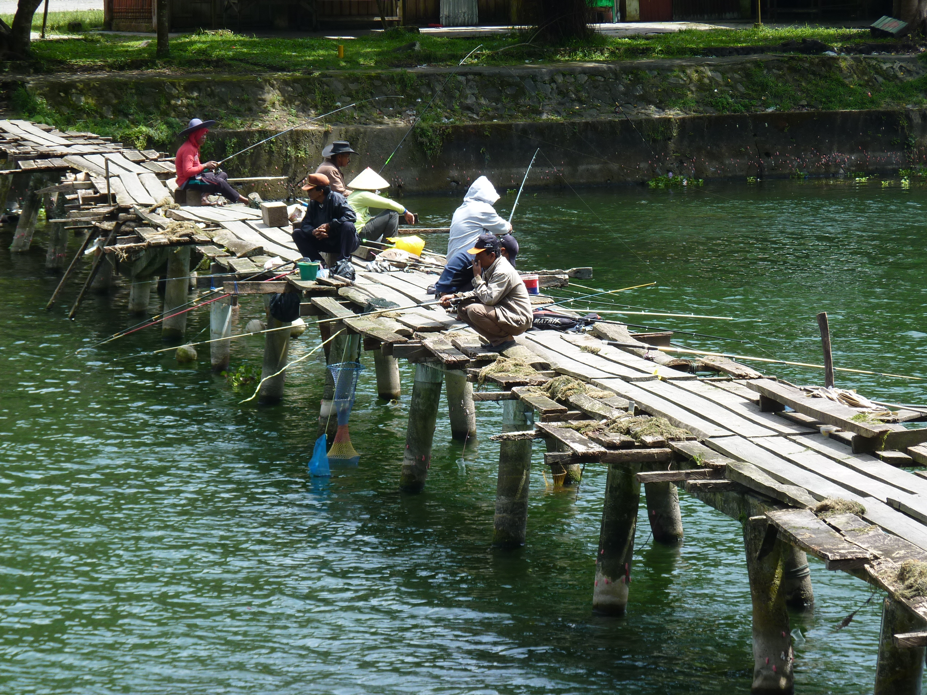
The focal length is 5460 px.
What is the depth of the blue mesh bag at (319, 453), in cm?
4080.0
